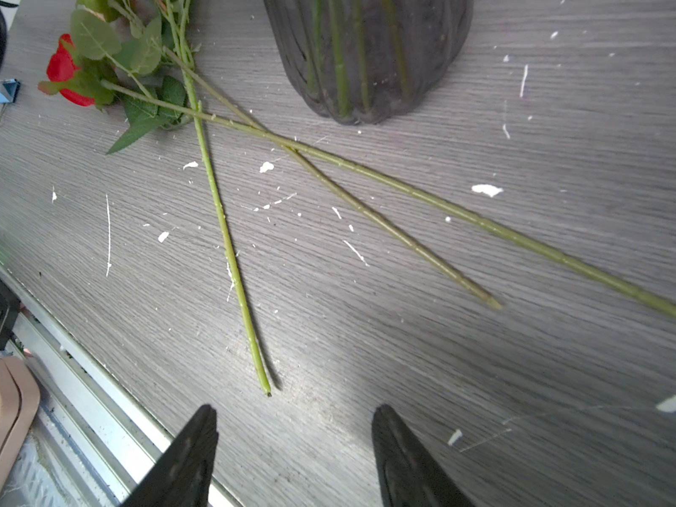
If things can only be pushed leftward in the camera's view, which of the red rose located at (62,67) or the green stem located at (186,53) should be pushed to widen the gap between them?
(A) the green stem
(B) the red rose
(B)

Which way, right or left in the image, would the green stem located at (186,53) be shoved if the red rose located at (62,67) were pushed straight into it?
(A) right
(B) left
(A)

